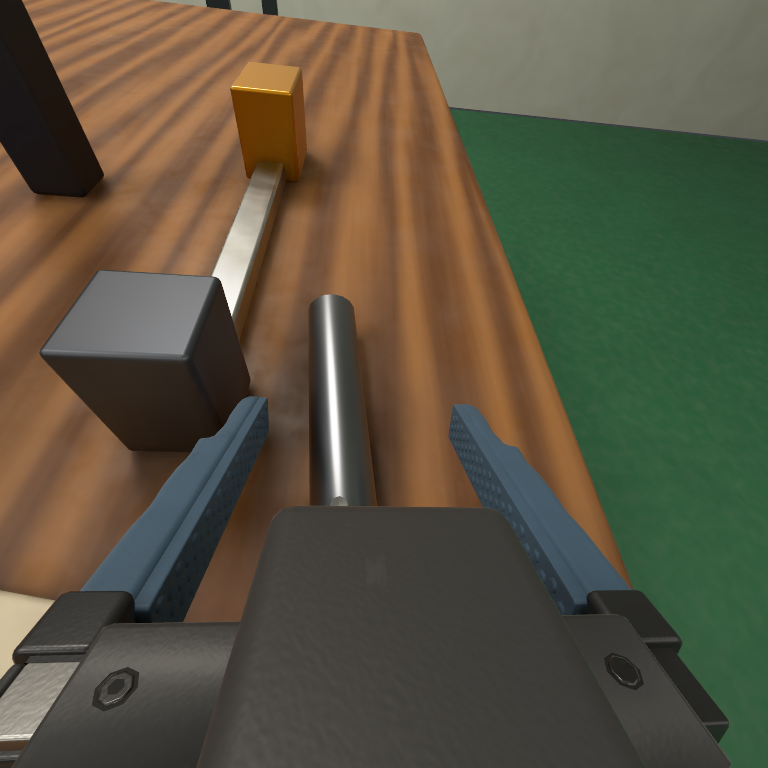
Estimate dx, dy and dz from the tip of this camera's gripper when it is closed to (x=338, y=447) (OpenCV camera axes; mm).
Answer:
(-10, 14, 1)

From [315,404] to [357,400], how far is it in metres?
0.021

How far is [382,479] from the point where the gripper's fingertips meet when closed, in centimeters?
4.3

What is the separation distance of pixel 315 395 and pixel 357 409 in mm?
23

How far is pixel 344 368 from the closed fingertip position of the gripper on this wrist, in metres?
0.040

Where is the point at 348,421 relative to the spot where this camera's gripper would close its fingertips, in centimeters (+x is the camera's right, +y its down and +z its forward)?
(-0.7, 0.3, 1.1)

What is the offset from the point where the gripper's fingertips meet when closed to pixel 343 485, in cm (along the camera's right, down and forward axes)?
(-0.7, 2.8, -1.0)

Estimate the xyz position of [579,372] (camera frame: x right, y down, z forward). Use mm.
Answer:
(712, -42, 1363)

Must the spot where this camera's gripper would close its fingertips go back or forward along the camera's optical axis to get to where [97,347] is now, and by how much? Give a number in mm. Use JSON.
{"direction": "back", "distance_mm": 34}

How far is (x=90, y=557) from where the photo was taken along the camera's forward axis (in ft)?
0.522

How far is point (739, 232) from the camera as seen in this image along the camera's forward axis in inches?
85.35

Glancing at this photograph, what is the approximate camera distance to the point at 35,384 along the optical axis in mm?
208

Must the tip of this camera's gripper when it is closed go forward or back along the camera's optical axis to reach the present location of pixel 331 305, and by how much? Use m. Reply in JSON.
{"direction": "forward", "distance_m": 0.058}

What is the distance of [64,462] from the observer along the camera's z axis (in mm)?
183

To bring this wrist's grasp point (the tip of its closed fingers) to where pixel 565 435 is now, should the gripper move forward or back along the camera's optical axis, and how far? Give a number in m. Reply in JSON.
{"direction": "forward", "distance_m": 0.053}

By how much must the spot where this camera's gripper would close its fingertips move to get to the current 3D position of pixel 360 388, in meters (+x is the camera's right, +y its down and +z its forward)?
(-0.002, -0.013, 0.031)

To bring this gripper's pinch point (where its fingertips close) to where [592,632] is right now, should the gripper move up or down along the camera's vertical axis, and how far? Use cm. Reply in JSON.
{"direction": "down", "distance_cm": 2.3}

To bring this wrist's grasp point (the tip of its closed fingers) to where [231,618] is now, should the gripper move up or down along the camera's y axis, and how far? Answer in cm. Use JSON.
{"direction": "down", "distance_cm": 7.9}

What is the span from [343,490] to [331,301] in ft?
0.393

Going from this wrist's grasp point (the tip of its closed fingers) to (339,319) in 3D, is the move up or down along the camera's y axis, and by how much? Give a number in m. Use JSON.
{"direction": "up", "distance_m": 0.053}
